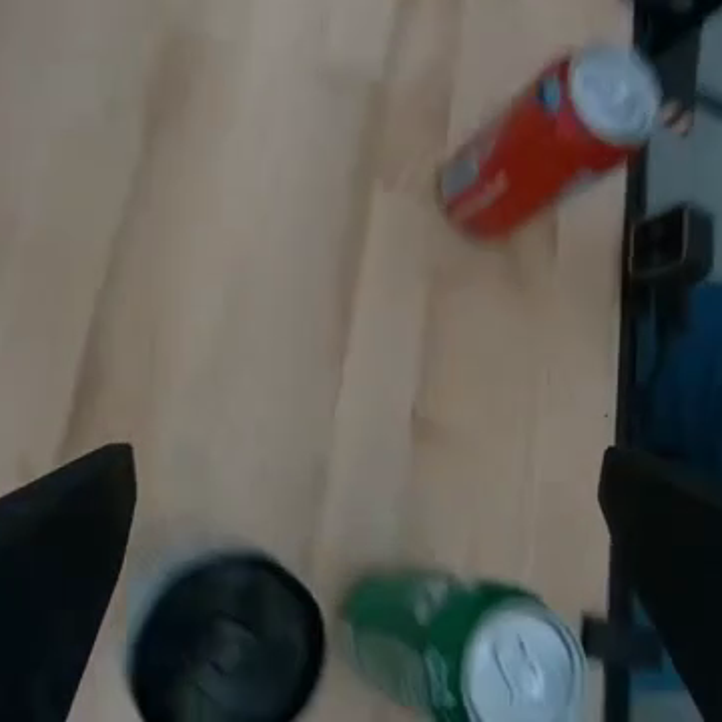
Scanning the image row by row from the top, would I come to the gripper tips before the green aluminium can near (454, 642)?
Yes

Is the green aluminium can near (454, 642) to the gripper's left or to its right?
Right

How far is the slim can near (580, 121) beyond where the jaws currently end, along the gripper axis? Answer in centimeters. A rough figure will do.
Approximately 24 centimeters

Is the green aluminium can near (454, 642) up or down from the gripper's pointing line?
Down

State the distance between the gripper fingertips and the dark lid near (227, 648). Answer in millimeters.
Approximately 98 millimeters

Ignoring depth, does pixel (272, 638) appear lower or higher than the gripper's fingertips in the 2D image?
Lower

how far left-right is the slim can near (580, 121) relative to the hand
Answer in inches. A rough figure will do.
Right: 4 inches

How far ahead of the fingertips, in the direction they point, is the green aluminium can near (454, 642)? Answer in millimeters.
Approximately 97 millimeters

